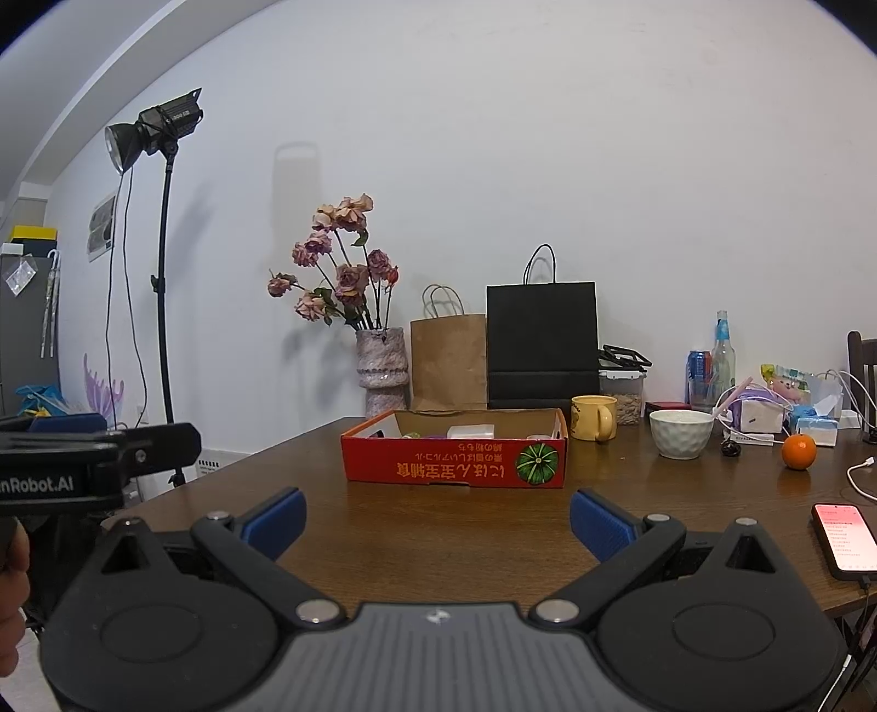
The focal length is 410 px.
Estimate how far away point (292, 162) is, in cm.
112.6
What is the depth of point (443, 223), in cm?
102.0
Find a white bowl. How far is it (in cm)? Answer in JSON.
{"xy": [680, 434], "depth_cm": 57.2}
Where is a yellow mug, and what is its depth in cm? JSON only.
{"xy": [592, 411], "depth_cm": 74.8}
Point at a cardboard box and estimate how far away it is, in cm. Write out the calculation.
Position in the image: (376, 453)
Edge pixels: (341, 448), (566, 448)
Size in pixels = 566 - 341 = 225 px
True size: about 32.2 cm
Depth = focal length * true size / size in pixels = 410 * 32.2 / 225 = 58.7 cm
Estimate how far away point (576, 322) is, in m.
0.857
